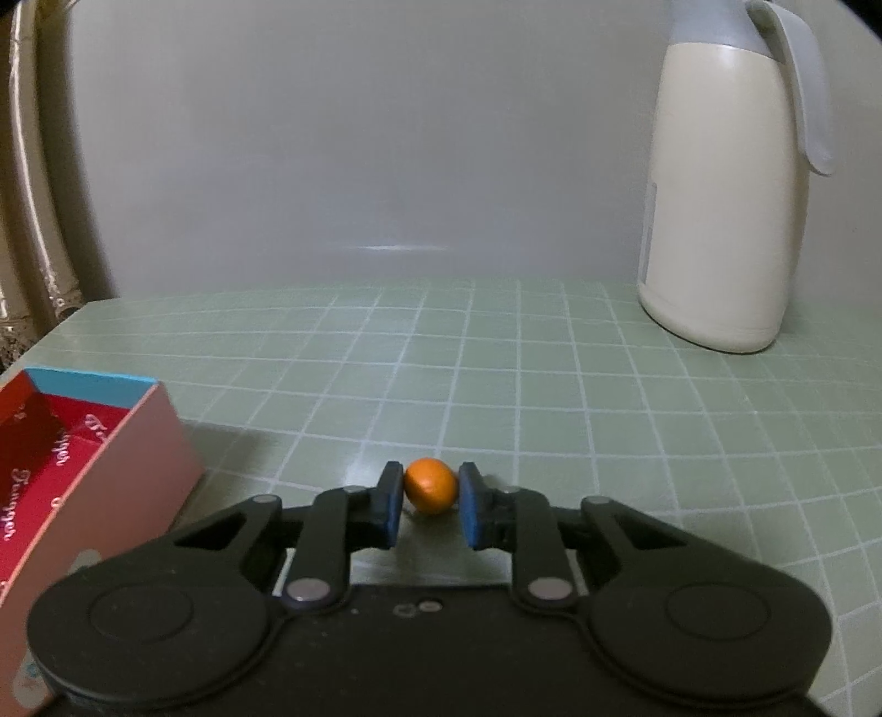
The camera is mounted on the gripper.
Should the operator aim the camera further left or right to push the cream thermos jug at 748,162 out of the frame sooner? left
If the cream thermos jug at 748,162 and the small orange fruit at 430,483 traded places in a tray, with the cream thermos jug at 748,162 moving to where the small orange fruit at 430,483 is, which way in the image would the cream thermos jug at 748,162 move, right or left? left
